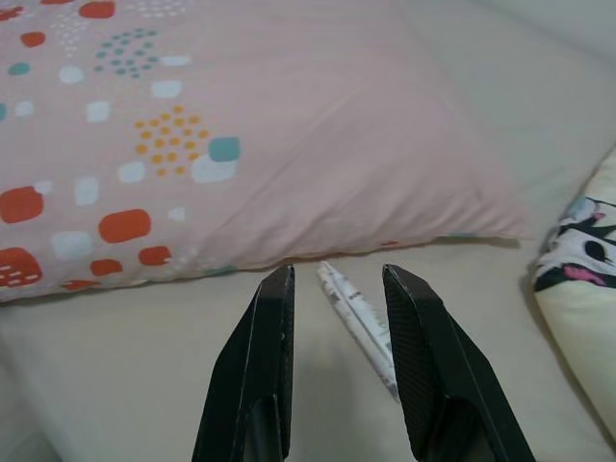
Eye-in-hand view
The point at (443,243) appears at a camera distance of 39.5 cm.
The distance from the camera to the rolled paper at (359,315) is 33.4 cm.
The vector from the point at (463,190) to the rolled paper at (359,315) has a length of 14.7 cm.
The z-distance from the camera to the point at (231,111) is 31.9 cm.
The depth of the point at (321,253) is 35.5 cm.
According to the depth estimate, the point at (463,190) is 35.3 cm from the camera.
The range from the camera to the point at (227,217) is 31.2 cm.
